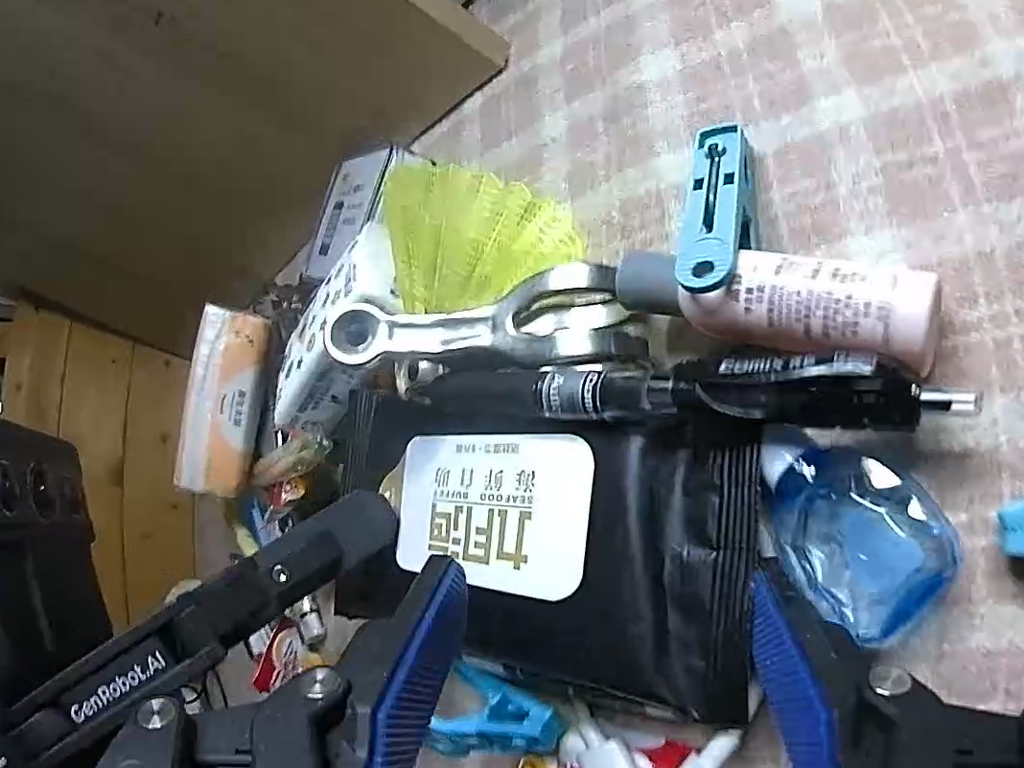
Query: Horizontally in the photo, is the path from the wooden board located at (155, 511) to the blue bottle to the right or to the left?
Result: right
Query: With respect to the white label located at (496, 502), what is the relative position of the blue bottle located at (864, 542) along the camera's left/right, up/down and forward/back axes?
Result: 7.8 cm right / 0.3 cm down / 4.0 cm back
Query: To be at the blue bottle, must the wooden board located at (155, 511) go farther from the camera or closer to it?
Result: closer
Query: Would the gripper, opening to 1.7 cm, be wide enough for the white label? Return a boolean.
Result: false
